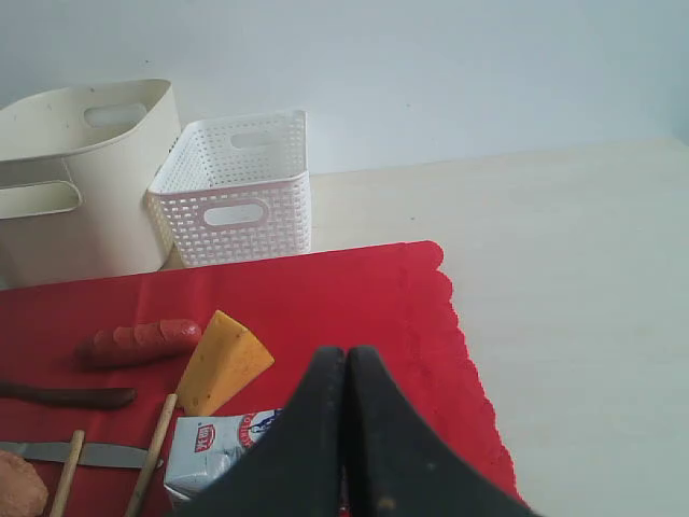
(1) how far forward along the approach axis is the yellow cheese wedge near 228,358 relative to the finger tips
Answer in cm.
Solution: The yellow cheese wedge near 228,358 is 20.8 centimeters ahead.
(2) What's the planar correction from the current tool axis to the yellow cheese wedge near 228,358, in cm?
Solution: It's 7.4 centimeters to the left and 13.0 centimeters down.
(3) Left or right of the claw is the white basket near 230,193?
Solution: For the white basket near 230,193, it's left.
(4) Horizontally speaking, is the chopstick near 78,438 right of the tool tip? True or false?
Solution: false
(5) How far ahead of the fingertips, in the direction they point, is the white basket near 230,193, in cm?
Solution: Close to 35.4 centimeters.
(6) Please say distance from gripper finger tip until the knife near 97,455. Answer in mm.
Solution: Roughly 286 millimeters.
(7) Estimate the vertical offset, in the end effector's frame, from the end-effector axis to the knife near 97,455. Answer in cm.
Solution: The gripper's vertical error to the knife near 97,455, expressed in its own frame, is 17.4 centimeters down.
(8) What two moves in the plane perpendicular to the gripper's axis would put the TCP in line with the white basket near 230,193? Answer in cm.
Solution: To center the white basket near 230,193 on the tool axis, the gripper moves 9.4 centimeters to the left and 5.6 centimeters down.
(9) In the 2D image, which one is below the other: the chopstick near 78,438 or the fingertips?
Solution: The chopstick near 78,438 appears below the fingertips in the 2D image.
